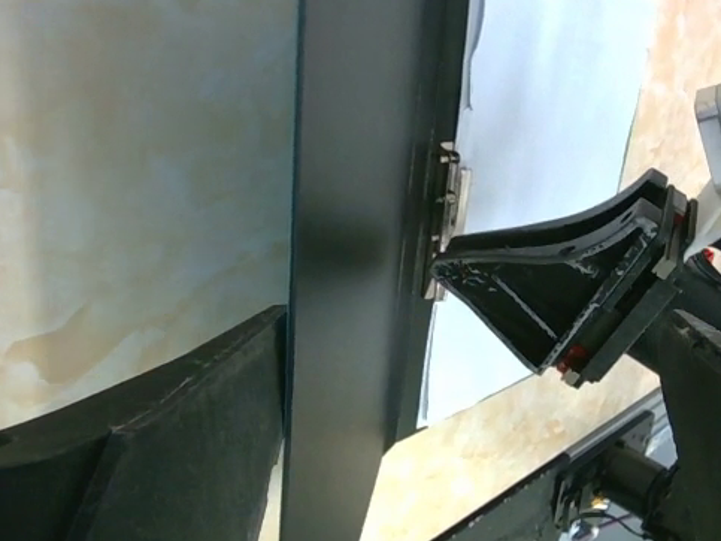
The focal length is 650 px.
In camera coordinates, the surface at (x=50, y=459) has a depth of 2.9 in.
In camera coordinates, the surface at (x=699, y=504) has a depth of 4.5 in.
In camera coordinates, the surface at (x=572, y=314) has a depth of 11.8 in.
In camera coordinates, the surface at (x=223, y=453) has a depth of 4.5 in.
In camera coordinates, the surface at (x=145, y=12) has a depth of 9.9 in.
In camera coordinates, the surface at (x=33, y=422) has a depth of 3.7 in.
